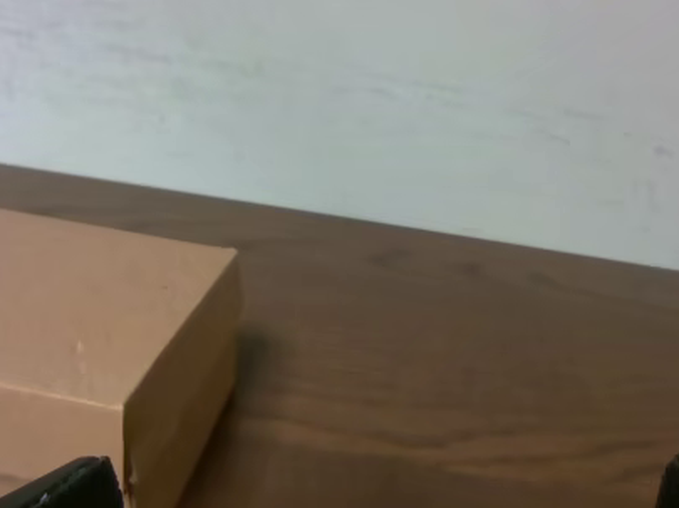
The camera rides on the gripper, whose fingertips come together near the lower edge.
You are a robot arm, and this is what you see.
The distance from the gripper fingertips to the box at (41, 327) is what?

Roughly 0.183 meters.

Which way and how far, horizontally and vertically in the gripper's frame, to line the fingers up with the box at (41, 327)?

0.136 meters to the left; 0.030 meters down.

